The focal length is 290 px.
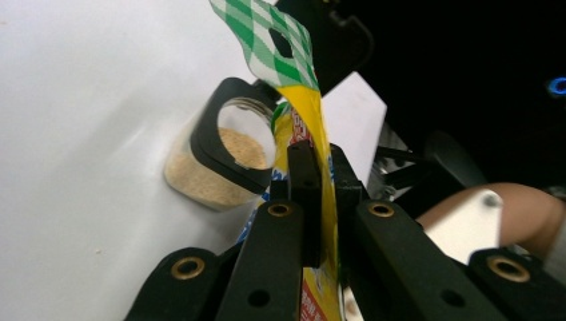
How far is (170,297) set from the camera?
0.052 metres

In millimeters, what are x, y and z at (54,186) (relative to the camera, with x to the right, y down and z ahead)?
(-156, 18, 196)

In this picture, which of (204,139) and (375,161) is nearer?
(204,139)

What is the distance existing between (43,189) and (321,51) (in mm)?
211

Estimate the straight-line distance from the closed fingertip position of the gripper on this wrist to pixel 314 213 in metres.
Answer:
0.030

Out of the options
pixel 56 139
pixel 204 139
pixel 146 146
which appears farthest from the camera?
pixel 146 146

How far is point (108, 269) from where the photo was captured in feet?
0.653

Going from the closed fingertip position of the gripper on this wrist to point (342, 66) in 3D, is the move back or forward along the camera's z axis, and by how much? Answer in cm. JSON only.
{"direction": "forward", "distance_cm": 10.0}

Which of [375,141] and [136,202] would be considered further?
[375,141]

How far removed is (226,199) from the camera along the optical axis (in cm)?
23.7

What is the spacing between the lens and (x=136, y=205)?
22.3 cm

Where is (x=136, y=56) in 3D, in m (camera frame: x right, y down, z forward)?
(-0.134, -0.095, 0.263)

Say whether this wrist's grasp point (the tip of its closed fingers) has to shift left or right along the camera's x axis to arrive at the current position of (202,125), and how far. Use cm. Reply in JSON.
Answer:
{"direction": "left", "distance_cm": 6.3}

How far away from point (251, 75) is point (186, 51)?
7.8 cm

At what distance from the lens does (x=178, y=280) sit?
5.5 cm

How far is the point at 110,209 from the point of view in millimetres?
211

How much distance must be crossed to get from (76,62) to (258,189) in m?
0.181

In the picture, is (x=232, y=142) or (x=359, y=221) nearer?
(x=359, y=221)

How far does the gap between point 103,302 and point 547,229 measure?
494mm

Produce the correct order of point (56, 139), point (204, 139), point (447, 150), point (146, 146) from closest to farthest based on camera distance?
1. point (204, 139)
2. point (56, 139)
3. point (146, 146)
4. point (447, 150)

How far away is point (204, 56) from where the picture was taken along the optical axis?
12.20 inches

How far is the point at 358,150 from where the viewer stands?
0.421 m

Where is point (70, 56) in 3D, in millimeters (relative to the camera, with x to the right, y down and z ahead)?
(-170, -83, 229)

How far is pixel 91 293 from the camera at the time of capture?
0.189 meters

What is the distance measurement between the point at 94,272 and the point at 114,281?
0.014m

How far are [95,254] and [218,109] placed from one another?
131 millimetres

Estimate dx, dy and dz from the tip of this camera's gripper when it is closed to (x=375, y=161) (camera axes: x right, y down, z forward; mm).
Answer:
(517, 1, 1537)
